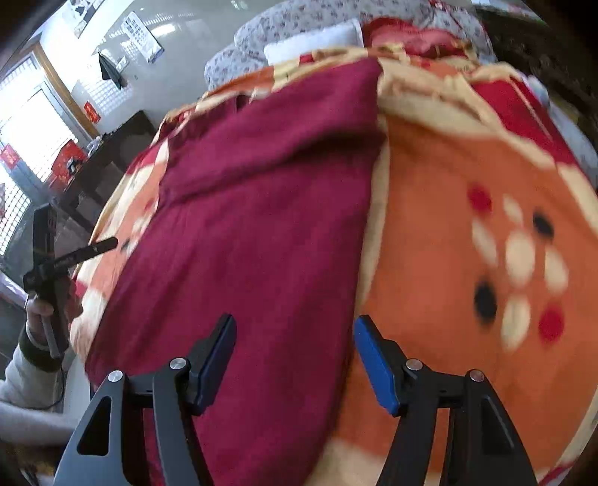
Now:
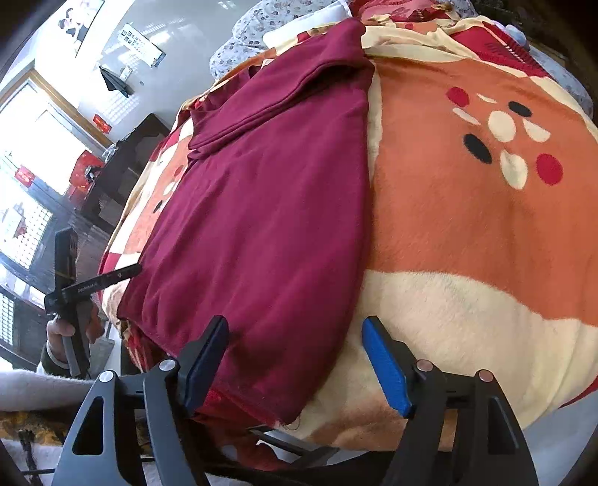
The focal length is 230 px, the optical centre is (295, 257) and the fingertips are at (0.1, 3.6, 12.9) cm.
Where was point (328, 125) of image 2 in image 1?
[318, 222]
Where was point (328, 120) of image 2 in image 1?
[319, 212]
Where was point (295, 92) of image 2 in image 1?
[286, 155]
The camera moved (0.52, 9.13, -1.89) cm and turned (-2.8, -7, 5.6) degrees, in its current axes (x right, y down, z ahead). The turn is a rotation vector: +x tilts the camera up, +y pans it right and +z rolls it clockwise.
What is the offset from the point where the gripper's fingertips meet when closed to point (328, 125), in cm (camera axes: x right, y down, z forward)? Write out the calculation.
In image 1: (318, 222)
Lens distortion: too large to triangulate
Depth by eye ≈ 20.1 cm
Right of the camera ≈ 3.3 cm
Down from the camera ≈ -13.2 cm
From the fingertips = (right, down, depth) − fingertips = (3.3, -13.2, 20.1) − (0.1, 3.6, 12.9) = (3.2, -16.8, 7.2) cm
Between the fingers? no
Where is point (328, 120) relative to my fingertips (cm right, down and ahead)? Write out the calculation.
In image 1: (319, 212)
Lens distortion: too large to triangulate
Depth by eye ≈ 20.6 cm
Right of the camera ≈ 3.5 cm
Down from the camera ≈ -14.2 cm
From the fingertips = (right, down, depth) − fingertips = (3.5, -14.2, 20.6) − (0.1, 3.6, 12.9) = (3.4, -17.8, 7.7) cm
Between the fingers? no
